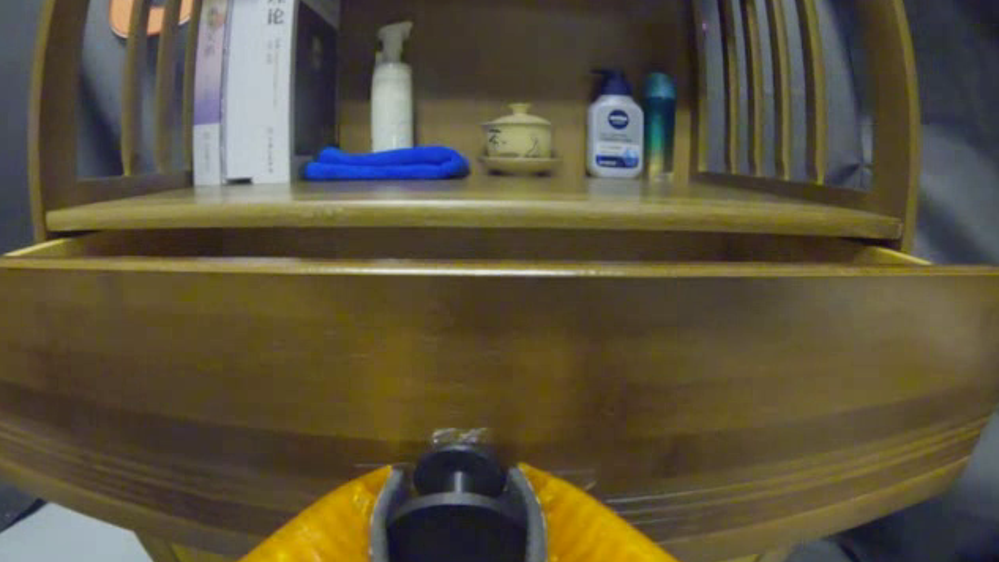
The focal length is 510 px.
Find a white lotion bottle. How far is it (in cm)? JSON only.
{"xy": [390, 71], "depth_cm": 48.1}
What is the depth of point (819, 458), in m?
0.145
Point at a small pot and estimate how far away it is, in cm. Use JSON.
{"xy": [516, 134], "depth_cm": 46.7}
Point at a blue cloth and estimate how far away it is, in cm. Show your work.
Location: (431, 163)
Endpoints: (310, 163), (467, 163)
Size in pixels = 467 − 310 = 157 px
Real size ≈ 13.5 cm
Distance = focal length × real size / size in pixels = 510 × 13.5 / 157 = 43.9 cm
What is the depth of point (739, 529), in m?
0.150
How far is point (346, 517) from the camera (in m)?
0.108
